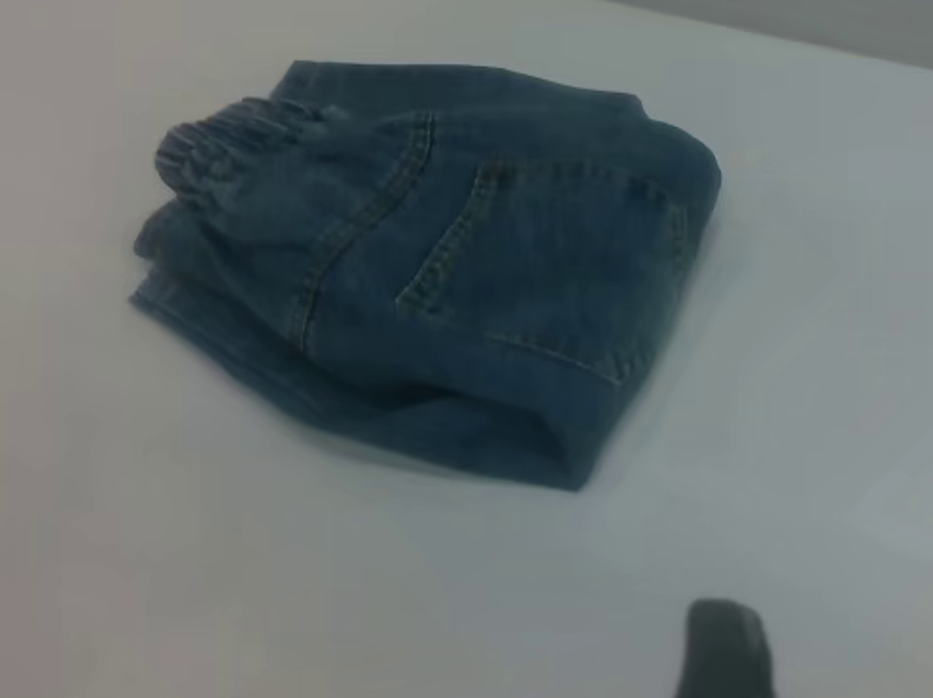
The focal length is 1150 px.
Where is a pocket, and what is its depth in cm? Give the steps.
Position in the image: (561, 258)
Edge pixels: (455, 220), (675, 296)
Span in the image = √((675 − 455)² + (296 − 220)²) = 233 px
Actual span ≈ 11.3 cm
Distance from the camera = focal length × actual span ÷ span in the image = 1150 × 11.3 ÷ 233 = 55.8 cm
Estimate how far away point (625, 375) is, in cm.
53.0
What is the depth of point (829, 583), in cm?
48.6
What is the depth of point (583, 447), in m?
0.51
